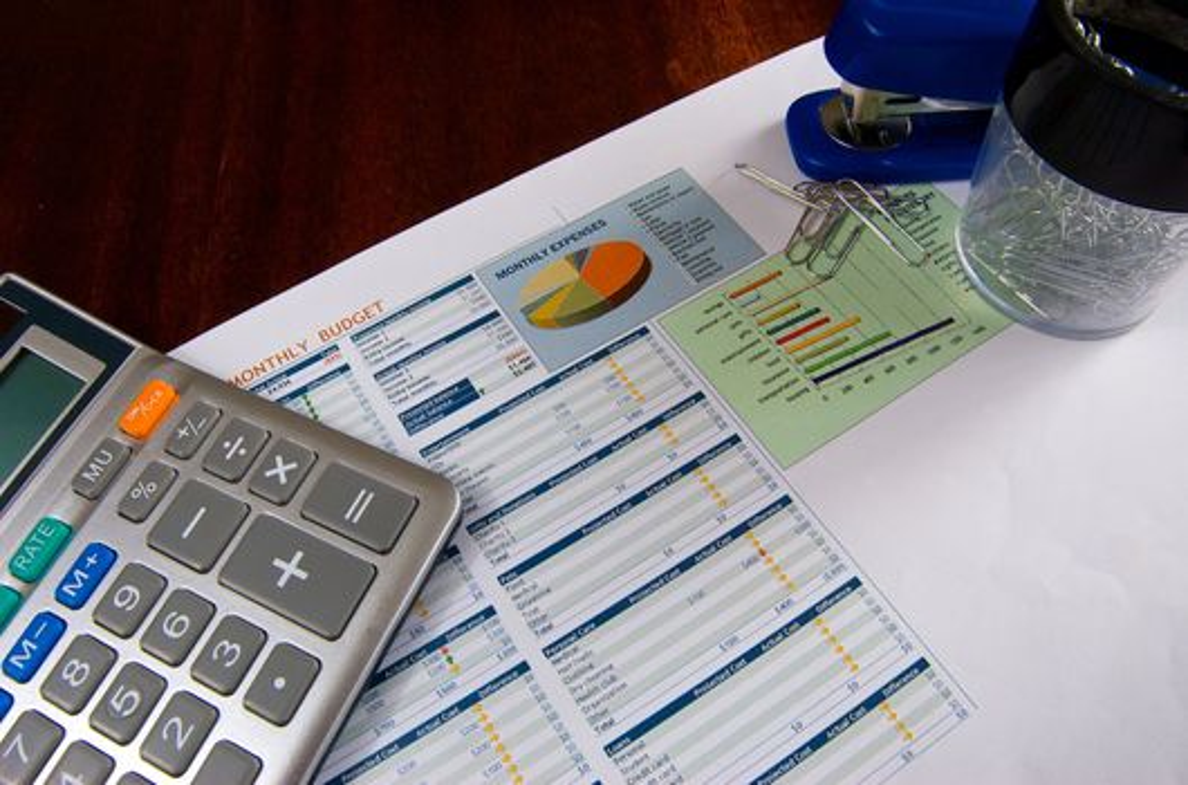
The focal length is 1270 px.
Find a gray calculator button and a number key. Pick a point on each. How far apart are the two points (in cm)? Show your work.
Gray calculator button: at (297, 575), depth ≈ 22.1 cm
Number key: at (178, 734), depth ≈ 21.1 cm
Offset across the image ≈ 3.1 cm
Depth offset = 22.1 - 21.1 = 1.0 cm
Total distance = √(offset across the image² + depth offset²) = √(3.1² + 1.0²) = 3.3 cm
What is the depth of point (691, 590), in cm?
23.1
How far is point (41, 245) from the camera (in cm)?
26.3
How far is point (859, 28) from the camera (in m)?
0.244
